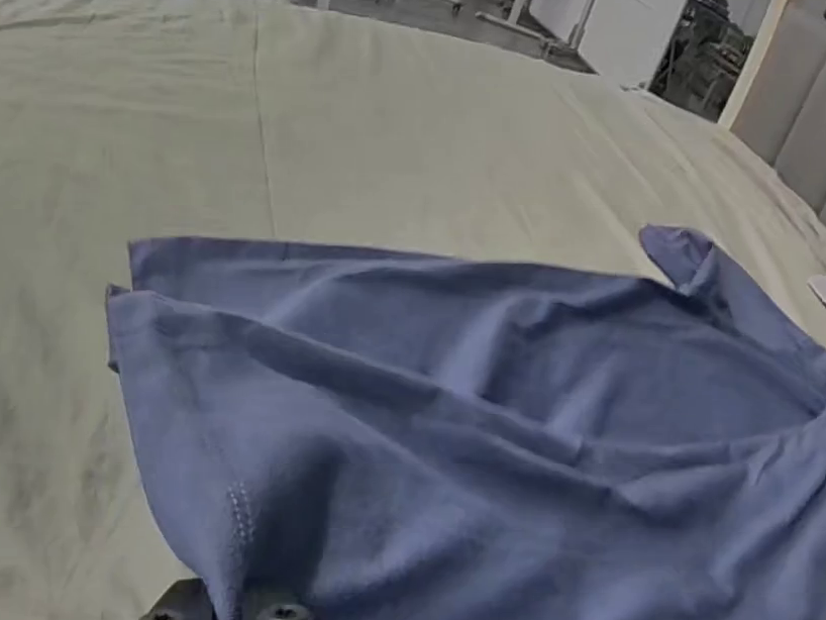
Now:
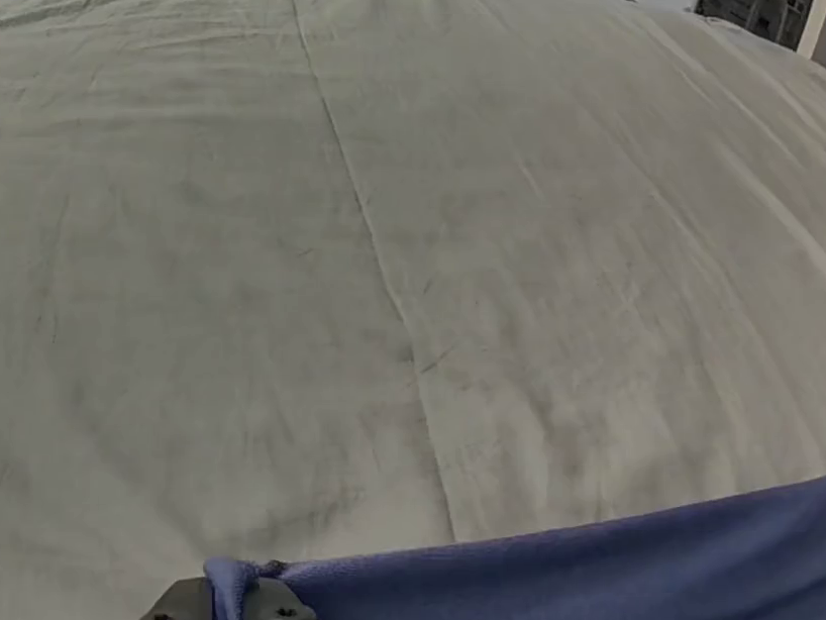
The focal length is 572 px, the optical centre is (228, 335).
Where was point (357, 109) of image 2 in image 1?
[283, 124]
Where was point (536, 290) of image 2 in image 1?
[376, 243]
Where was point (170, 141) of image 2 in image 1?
[145, 129]
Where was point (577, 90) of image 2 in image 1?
[464, 129]
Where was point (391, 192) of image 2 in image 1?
[291, 177]
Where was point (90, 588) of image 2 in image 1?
[68, 354]
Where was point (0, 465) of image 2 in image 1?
[18, 291]
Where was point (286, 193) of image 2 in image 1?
[219, 169]
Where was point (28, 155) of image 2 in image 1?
[44, 124]
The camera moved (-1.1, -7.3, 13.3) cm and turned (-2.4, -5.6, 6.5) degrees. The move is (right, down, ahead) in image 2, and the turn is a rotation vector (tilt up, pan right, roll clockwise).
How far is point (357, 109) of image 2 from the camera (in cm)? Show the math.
Same point in image 1: (283, 124)
Lens distortion: too large to triangulate
Estimated depth ~ 35.3 cm
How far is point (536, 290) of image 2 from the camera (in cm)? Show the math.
Same point in image 1: (376, 243)
Lens distortion: too large to triangulate
Estimated depth ~ 24.0 cm
